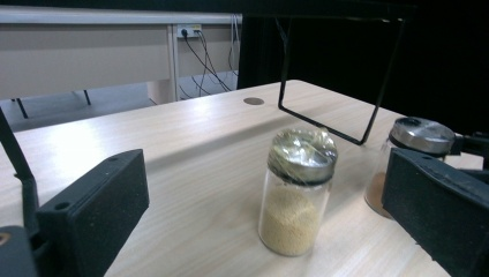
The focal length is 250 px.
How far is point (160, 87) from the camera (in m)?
1.904
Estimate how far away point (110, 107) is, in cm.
202.7
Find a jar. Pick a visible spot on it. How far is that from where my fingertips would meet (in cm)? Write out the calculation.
Where the fingertips would meet: pixel (265, 155), depth ≈ 11.4 cm
Jar: pixel (302, 152), depth ≈ 19.5 cm
Forward = object depth − fingertip depth = 19.5 − 11.4 = 8.1 cm
Right of the fingertips ≈ 3.6 cm
Down from the fingertips ≈ 0.4 cm
Distance = √(forward² + right² + down²) = √(8.1² + 3.6² + 0.4²) = 8.9 cm
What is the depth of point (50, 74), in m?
1.295
